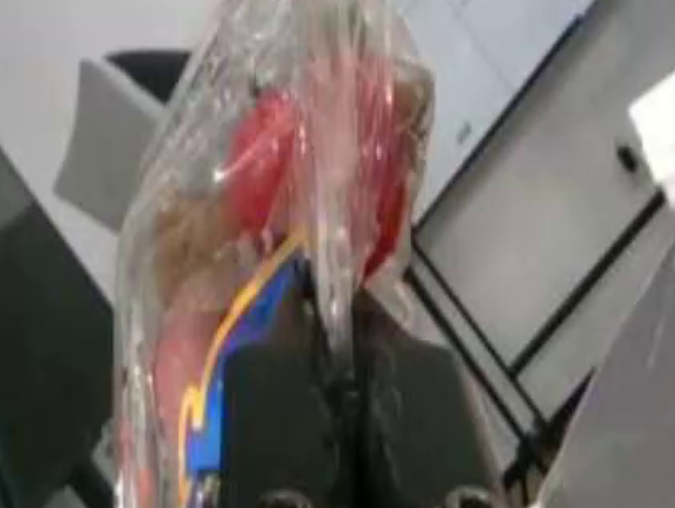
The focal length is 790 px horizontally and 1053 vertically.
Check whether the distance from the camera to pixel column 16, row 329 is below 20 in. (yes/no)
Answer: no
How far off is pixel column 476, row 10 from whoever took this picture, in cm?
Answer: Looks like 277 cm.
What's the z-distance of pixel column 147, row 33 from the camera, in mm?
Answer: Somewhere near 2794 mm.
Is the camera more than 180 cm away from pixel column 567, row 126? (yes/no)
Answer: yes
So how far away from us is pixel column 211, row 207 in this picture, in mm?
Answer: 155 mm or so.
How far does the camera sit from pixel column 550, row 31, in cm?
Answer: The depth is 280 cm.
